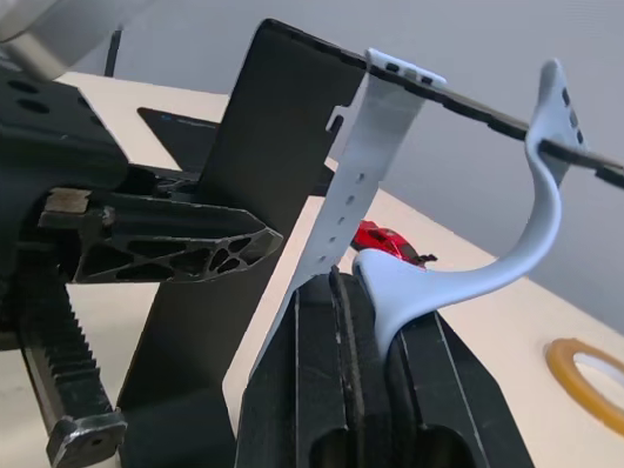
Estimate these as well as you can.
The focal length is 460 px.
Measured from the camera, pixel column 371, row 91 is 11.0 cm away.
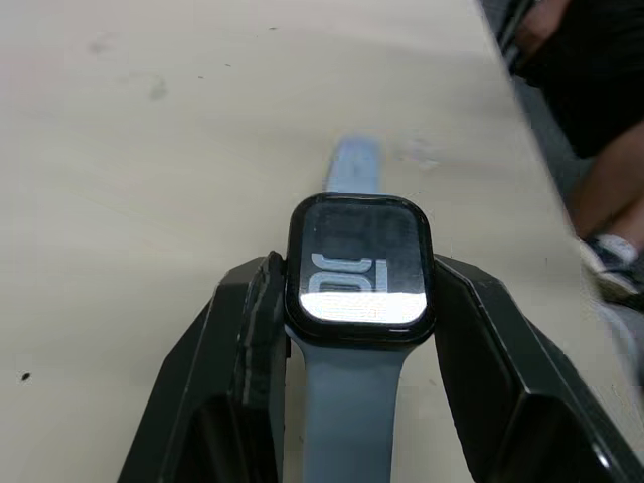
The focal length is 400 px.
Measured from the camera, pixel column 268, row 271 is 9.0 cm away.
